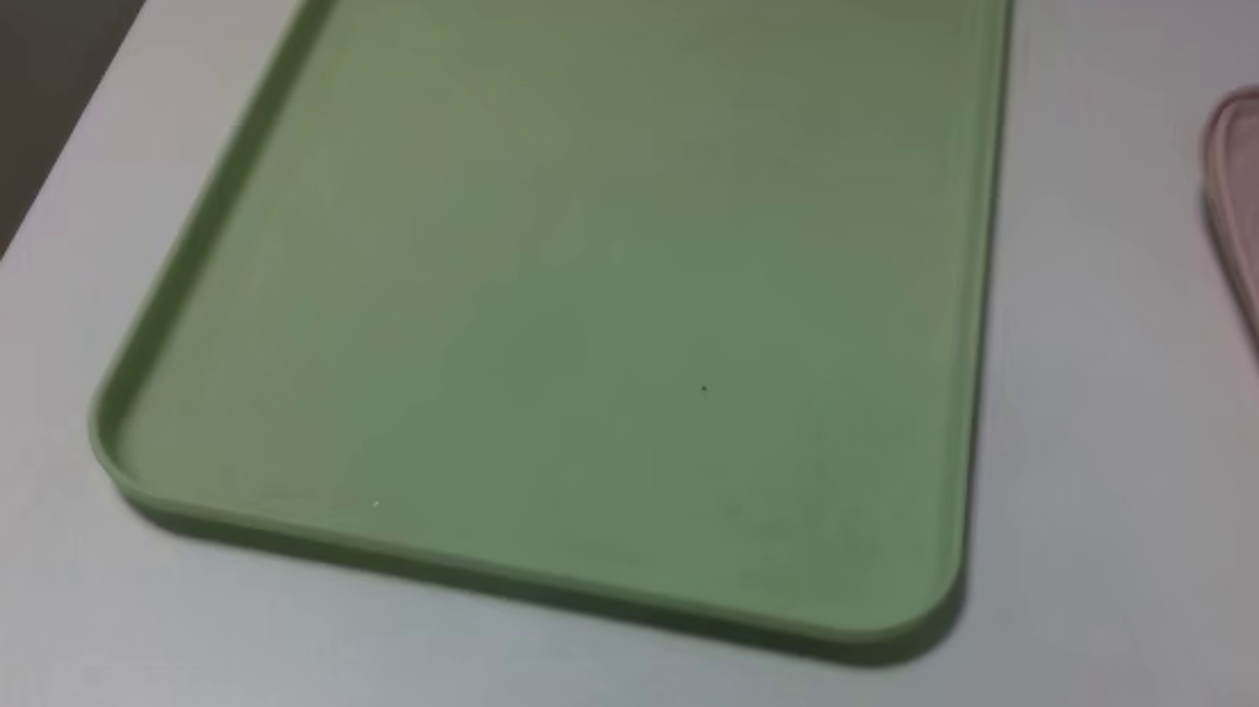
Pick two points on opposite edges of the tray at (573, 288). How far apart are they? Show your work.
Real span ≈ 25.8 cm
Edge pixels: (176, 249), (981, 316)
Apparent span = sqrt((981 - 176)^2 + (316 - 249)^2) = 808 px
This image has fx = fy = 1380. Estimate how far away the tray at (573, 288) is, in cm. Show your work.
Distance from the camera = focal length * real span / apparent span = 1380 * 25.8 / 808 = 44.1 cm
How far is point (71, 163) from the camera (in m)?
0.47
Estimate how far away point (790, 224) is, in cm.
47.1
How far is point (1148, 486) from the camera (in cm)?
42.2
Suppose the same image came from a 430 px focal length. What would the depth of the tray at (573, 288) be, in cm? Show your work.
Distance from the camera = focal length * real span / apparent span = 430 * 25.8 / 808 = 13.7 cm
